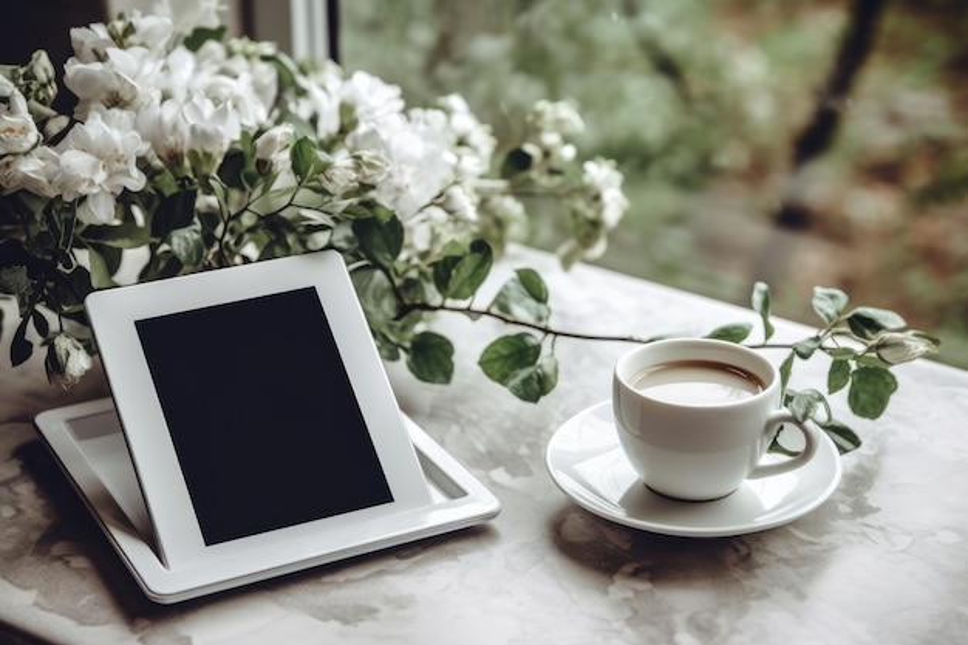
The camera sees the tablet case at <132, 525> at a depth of 0.861 metres.
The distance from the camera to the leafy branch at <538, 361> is 0.949 metres.
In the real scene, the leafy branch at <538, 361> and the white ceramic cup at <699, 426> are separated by 0.142 metres, point to point.
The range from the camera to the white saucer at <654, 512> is 0.864 metres.
